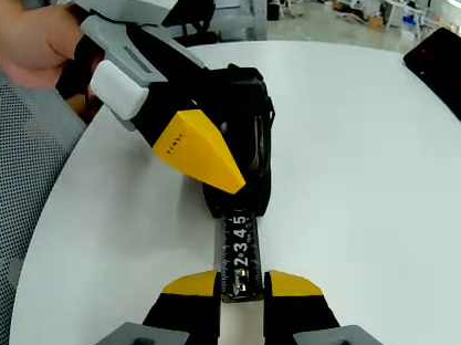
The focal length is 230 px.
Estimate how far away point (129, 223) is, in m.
0.165
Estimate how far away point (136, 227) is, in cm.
16.3
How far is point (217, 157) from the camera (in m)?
0.117
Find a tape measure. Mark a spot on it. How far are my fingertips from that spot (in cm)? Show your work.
Where the fingertips would meet: pixel (249, 262), depth ≈ 12.5 cm
Tape measure: pixel (241, 269), depth ≈ 11.5 cm
Forward = object depth - fingertip depth = 11.5 - 12.5 = -1.0 cm
Right of the fingertips ≈ -0.5 cm
Down from the fingertips ≈ -0.1 cm
Total distance = √(forward² + right² + down²) = √((-1.0)² + (-0.5)² + (-0.1)²) = 1.1 cm
